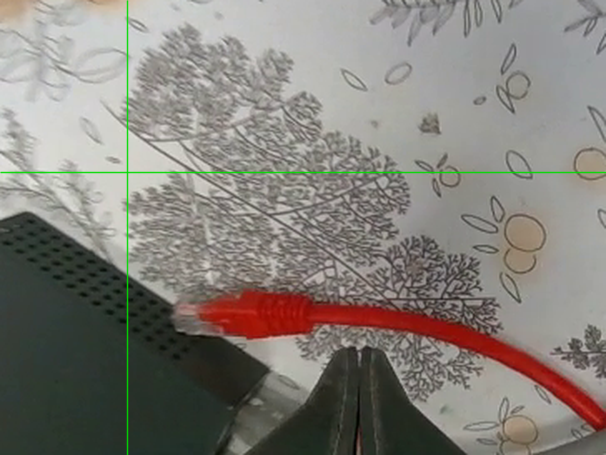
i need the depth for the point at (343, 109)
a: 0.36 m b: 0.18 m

b

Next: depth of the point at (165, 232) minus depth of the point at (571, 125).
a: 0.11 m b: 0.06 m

b

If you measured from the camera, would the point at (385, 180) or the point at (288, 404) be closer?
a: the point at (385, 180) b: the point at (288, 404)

a

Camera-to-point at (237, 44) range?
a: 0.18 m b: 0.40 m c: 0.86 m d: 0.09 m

a

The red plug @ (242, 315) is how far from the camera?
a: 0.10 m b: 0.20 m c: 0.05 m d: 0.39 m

b

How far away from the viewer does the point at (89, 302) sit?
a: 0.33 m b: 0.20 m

b

